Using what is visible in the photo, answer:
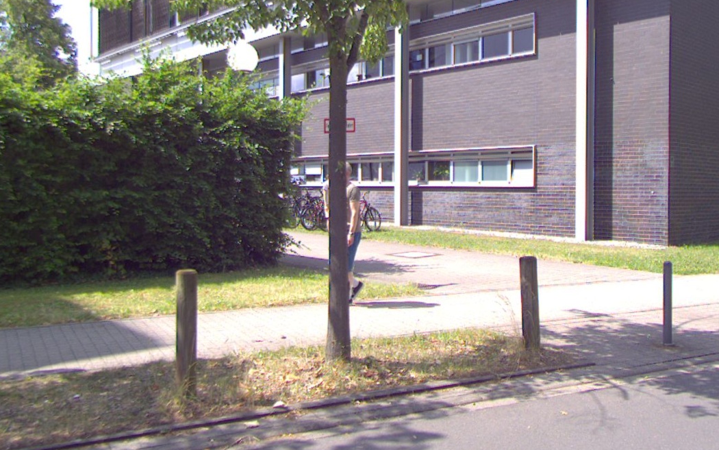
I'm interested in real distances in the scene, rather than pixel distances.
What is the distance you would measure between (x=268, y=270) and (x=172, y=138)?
2.72 meters

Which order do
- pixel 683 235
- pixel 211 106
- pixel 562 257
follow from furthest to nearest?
pixel 683 235, pixel 562 257, pixel 211 106

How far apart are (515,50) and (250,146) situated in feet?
38.3

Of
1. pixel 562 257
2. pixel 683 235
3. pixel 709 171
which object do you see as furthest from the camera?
pixel 709 171

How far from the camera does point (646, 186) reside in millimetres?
17213

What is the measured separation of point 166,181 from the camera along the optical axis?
11.7 metres

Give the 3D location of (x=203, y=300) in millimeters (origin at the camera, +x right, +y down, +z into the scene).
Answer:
(-1844, 855, 8185)

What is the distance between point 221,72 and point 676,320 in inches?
334

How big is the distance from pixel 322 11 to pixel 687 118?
15.4 meters

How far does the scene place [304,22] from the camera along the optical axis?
5.75 meters

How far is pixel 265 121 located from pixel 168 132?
1748mm

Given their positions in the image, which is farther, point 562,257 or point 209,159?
point 562,257

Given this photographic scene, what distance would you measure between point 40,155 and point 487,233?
1114 cm

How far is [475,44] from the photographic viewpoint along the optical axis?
21.3 metres

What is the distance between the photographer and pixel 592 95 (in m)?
18.2

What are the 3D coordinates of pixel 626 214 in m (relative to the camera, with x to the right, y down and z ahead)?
(7.10, -0.28, 17.62)

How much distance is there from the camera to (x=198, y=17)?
530 cm

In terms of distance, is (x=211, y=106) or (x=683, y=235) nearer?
(x=211, y=106)

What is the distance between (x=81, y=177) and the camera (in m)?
10.3

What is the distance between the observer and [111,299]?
26.1ft

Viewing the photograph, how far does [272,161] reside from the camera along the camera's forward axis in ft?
39.9

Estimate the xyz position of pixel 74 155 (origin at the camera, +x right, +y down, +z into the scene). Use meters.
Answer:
(-4.78, -1.13, 11.57)

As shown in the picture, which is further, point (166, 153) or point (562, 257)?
point (562, 257)
